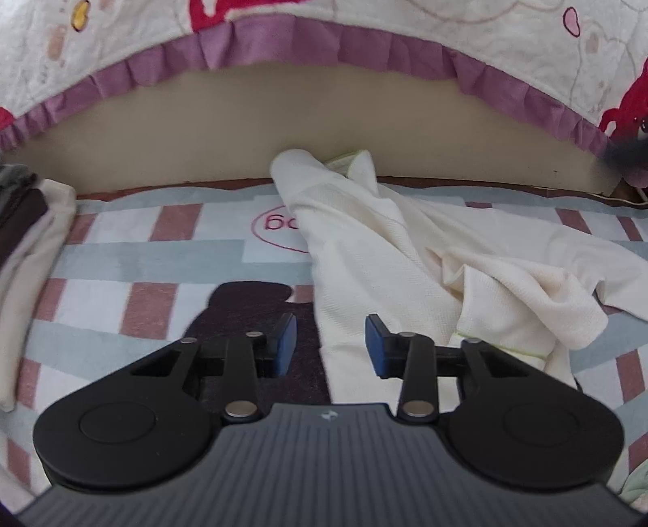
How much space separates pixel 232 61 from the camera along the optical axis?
0.257 metres

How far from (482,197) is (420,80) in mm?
197

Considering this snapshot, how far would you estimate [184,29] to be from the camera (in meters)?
0.228

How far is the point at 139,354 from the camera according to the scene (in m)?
0.284

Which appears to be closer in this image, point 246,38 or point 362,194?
point 246,38

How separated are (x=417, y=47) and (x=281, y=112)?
0.176 meters

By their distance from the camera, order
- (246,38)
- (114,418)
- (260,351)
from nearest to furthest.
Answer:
1. (114,418)
2. (260,351)
3. (246,38)

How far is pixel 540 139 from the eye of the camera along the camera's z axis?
322 mm

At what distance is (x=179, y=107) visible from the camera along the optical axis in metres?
0.312

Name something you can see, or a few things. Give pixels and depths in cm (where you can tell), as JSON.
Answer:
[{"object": "cream garment", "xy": [405, 259]}, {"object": "checked bed sheet", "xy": [162, 259], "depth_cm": 35.7}]

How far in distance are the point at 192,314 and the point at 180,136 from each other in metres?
0.236

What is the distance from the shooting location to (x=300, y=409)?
2.49 inches

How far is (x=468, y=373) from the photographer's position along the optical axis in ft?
0.267

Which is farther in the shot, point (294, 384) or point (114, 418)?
point (294, 384)

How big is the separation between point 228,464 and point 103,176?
20.40 inches

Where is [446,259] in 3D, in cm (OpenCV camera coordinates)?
(13.2, -0.6, 31.6)

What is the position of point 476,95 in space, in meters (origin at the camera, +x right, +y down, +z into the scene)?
(0.177, -0.200, 0.284)

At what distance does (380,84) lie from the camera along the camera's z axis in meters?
0.294
